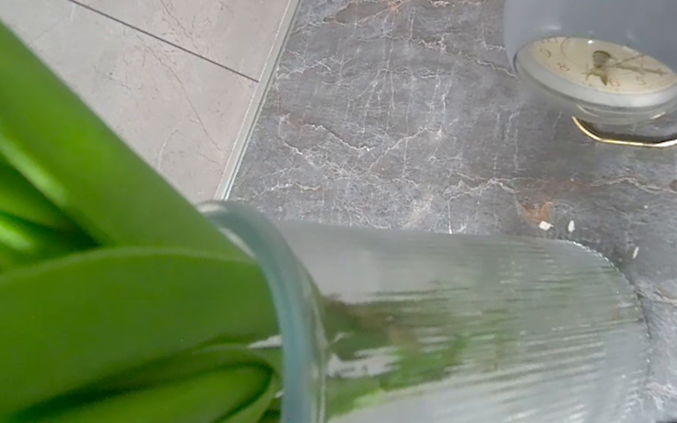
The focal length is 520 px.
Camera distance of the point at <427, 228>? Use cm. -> Measured from the camera, the point at <427, 228> is 31.5 cm away.
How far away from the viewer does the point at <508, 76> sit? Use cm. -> The point at <508, 76> is at a depth of 28.7 cm.
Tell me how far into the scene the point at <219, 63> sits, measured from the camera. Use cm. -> The point at <219, 63> is at a depth of 49.9 cm.
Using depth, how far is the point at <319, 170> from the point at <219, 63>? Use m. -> Going straight from the point at <319, 170> to the point at <219, 63> covers 0.177 m.
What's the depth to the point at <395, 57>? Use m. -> In this image, the depth of the point at <395, 57> is roughly 0.350 m.
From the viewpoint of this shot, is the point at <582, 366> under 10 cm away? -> no
